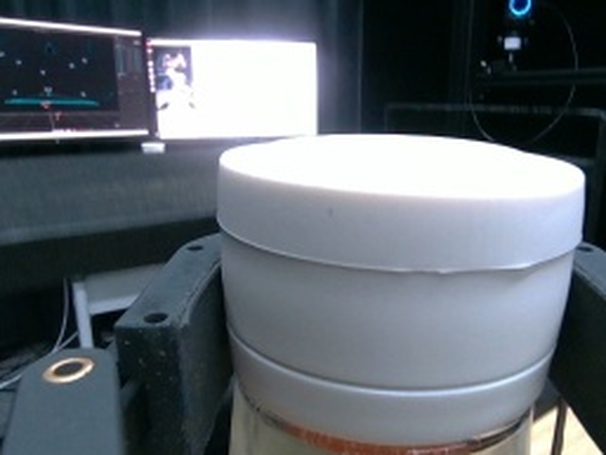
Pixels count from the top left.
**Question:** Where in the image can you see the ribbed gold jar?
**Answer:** I don't see a ribbed gold jar.

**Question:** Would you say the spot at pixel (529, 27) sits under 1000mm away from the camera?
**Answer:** No.

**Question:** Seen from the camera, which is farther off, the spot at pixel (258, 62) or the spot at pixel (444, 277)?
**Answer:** The spot at pixel (258, 62).

